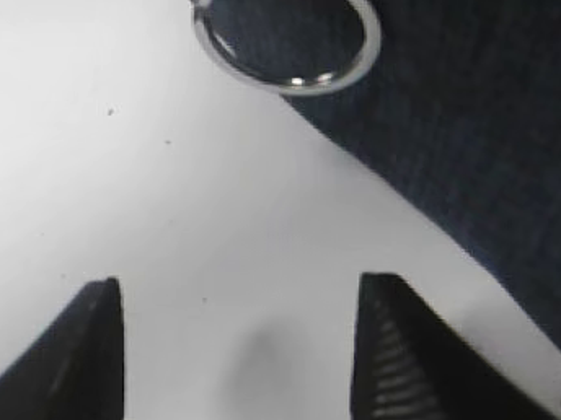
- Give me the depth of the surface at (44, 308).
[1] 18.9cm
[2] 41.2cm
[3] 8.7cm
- 1
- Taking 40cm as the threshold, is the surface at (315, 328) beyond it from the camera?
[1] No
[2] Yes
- 1
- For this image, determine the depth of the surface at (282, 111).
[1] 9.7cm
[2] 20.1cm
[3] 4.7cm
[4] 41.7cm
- 2
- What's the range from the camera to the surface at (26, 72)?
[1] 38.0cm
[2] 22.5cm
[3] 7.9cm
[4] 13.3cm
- 2
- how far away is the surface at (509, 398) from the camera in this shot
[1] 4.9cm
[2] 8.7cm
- 2
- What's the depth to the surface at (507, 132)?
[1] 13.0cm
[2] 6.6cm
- 1
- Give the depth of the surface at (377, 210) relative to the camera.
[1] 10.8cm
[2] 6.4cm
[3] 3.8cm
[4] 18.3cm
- 4
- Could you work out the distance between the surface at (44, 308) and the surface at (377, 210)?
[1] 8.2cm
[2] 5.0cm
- 1
